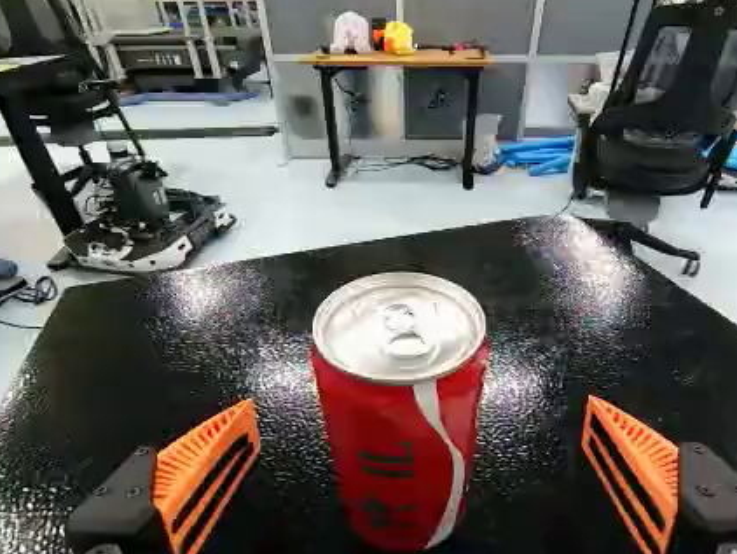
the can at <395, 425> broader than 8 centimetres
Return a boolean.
false
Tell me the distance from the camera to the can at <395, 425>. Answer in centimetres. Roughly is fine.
12
